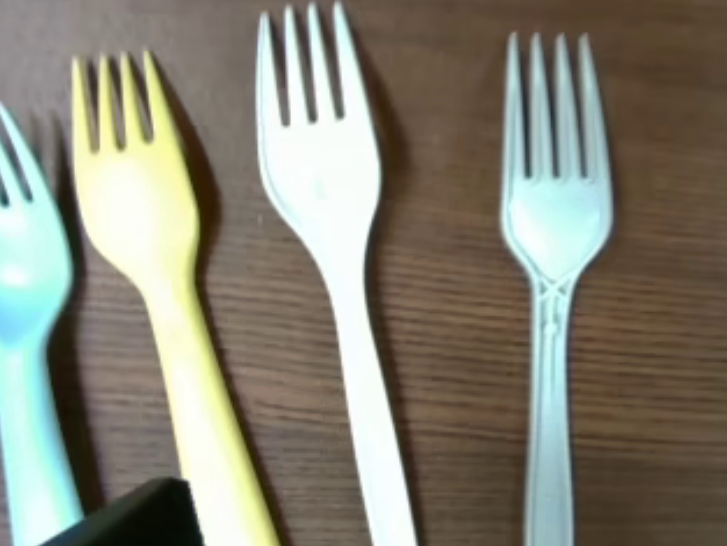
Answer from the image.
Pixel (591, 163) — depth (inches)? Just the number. 7.2
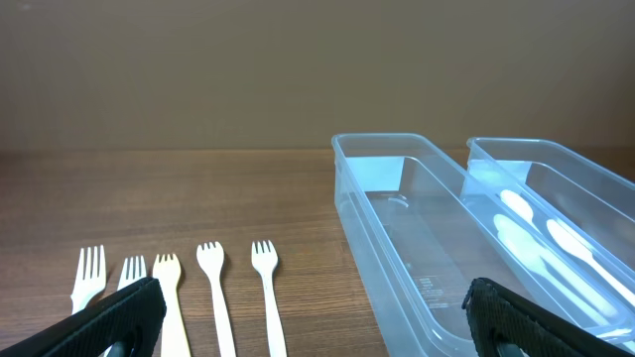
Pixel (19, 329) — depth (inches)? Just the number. 10.8
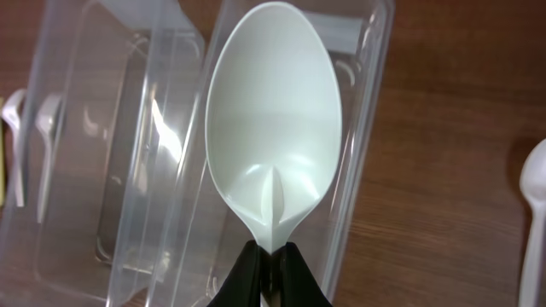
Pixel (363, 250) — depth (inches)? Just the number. 10.7
